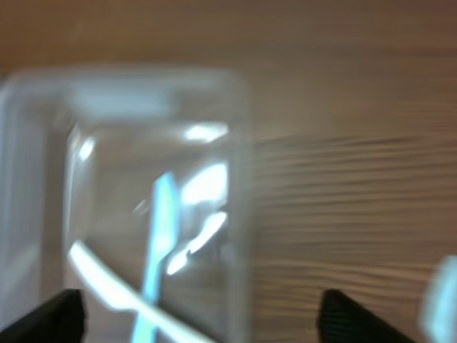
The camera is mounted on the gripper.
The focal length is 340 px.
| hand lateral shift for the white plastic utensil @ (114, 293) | left: 7.8 cm |
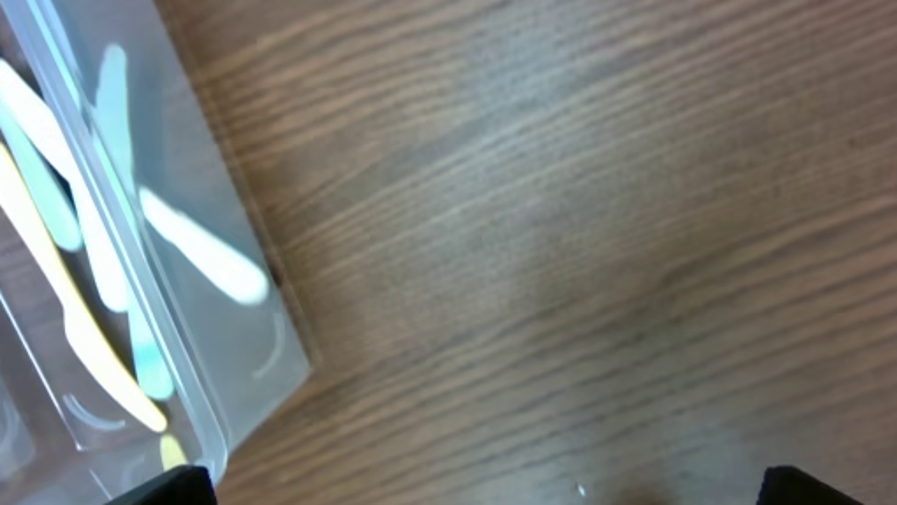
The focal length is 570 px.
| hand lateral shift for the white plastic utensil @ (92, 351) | left: 20.7 cm |
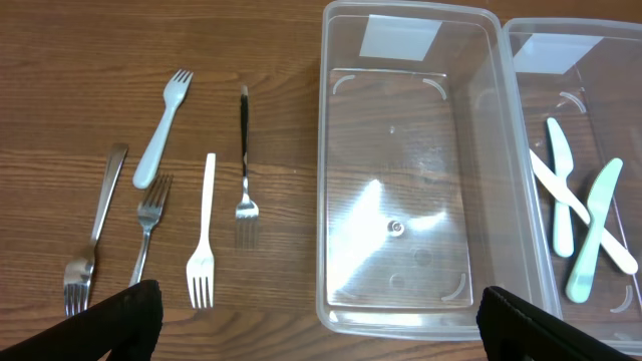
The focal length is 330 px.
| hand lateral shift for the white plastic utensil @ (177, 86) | left: 17.7 cm |
